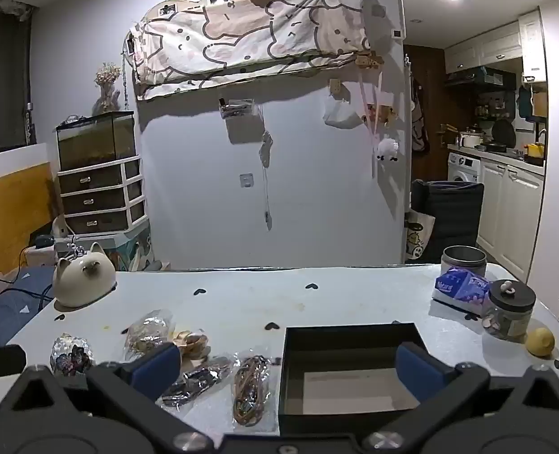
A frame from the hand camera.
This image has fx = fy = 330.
- Which lies at a shorter distance from the camera: the metal tin at (464,261) or the lemon at (540,342)?
- The lemon.
- Tell me the distance between the open black box at (351,364) and the lemon at (540,342). No need to be exact.
- Roughly 348 mm.
- Identify whichever of the spot at (508,139) and the open black box at (351,364) lies farther from the camera.
- The spot at (508,139).
